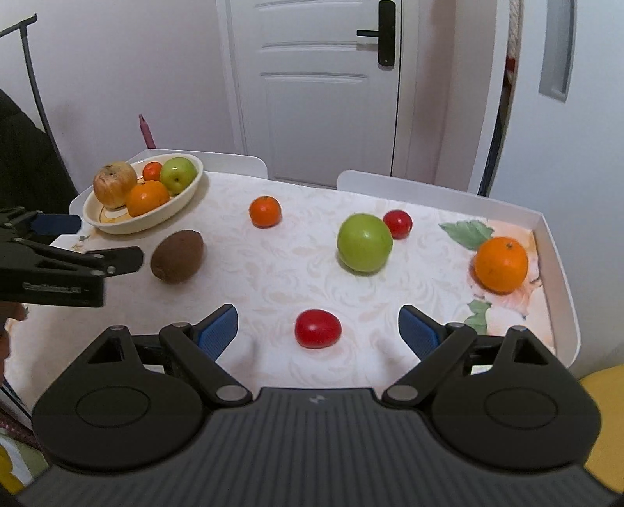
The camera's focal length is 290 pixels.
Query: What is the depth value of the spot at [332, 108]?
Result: Approx. 116.3 cm.
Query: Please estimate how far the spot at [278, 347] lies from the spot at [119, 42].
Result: Approx. 106.5 cm.
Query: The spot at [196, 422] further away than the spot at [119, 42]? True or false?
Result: False.
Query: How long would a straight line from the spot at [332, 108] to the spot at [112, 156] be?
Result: Approx. 89.9 cm.
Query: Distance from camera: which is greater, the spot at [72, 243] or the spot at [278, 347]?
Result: The spot at [72, 243].
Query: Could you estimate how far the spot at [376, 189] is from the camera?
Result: Approx. 35.8 cm.
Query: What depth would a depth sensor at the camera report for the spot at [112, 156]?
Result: Approx. 79.0 cm.
